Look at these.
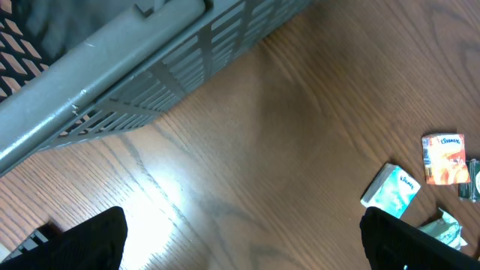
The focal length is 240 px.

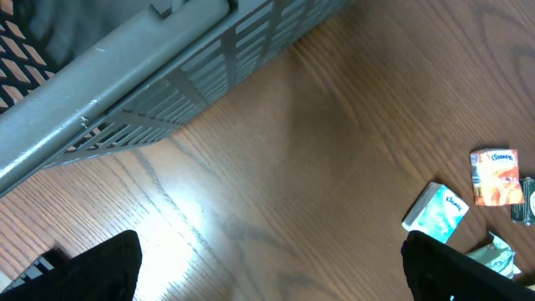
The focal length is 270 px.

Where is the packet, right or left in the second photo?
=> right
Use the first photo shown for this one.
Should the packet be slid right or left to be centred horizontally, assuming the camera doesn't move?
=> left
